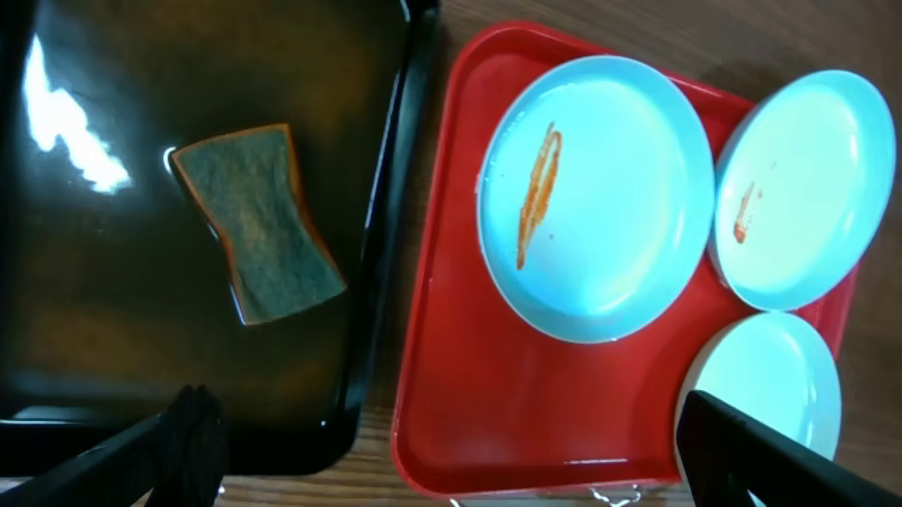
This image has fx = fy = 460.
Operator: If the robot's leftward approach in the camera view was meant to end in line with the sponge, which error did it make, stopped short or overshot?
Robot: stopped short
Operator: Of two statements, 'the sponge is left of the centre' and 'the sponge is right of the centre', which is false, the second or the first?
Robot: the second
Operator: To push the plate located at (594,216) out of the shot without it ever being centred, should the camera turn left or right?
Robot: left
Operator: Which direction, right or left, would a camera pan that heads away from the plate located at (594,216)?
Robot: left
